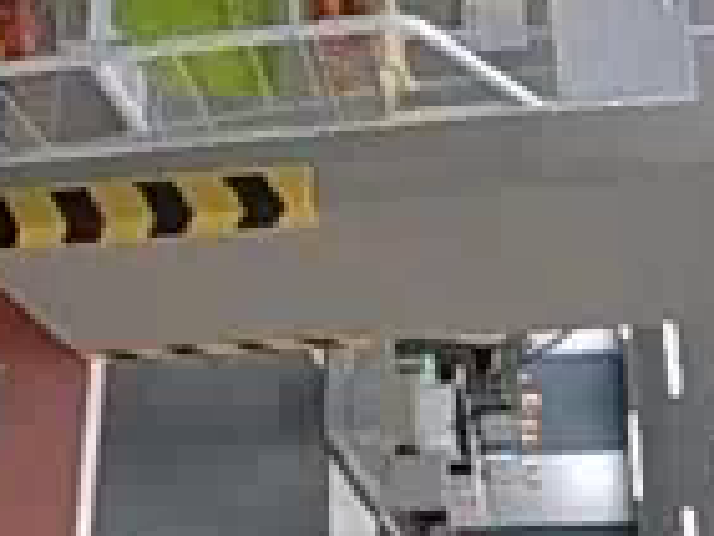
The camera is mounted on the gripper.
Taking depth into account, the spot at <362, 376> and the spot at <574, 275> are 475 cm apart.
The difference in camera distance, the spot at <468, 361> minus the spot at <367, 422>, is 313 cm.
The depth of the spot at <367, 503> is 804 cm.
The depth at the spot at <240, 113> is 171 cm.
From the viewpoint of this photo, the spot at <362, 376> is 716 cm away.
Measured from the camera, the spot at <210, 164> is 221 cm away.
The estimated depth of the spot at <574, 275> from the camera is 249 cm.
